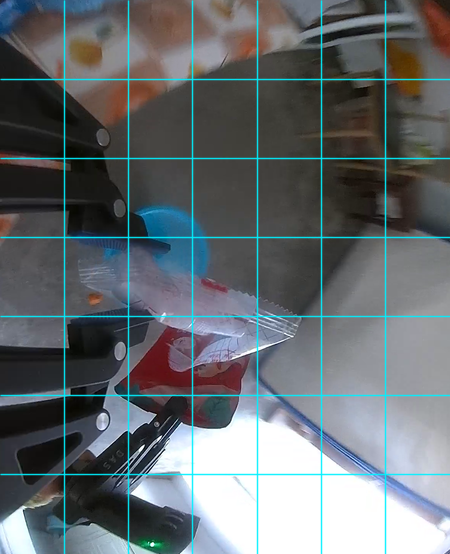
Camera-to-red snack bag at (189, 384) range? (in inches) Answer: around 7.8 inches
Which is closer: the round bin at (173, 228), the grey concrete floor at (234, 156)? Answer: the round bin
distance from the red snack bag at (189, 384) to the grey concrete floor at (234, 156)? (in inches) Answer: around 30.9 inches
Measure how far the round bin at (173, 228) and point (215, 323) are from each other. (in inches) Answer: around 18.7 inches
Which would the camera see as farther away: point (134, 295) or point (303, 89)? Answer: point (303, 89)
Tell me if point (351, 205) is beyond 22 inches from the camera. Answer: yes
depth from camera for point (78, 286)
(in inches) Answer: around 23.7 inches
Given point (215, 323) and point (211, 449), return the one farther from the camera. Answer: point (211, 449)
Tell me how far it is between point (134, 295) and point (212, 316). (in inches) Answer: around 1.5 inches
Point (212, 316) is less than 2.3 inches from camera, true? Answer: no
